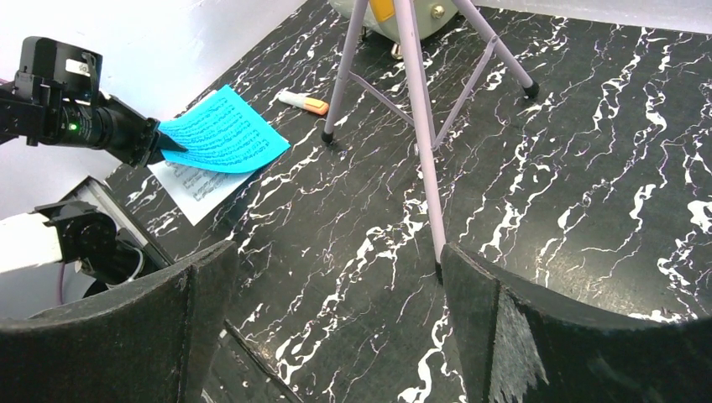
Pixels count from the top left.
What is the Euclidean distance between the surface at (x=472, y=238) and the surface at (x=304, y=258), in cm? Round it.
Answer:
About 22 centimeters apart.
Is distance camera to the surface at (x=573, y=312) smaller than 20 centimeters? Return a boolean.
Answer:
True
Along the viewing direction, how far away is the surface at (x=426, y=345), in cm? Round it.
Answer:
It's about 39 centimeters away.
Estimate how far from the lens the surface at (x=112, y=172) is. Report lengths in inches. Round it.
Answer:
Somewhere near 30 inches.
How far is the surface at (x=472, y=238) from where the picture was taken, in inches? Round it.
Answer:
17 inches from the camera.
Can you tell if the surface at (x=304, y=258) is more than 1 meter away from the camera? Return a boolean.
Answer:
False
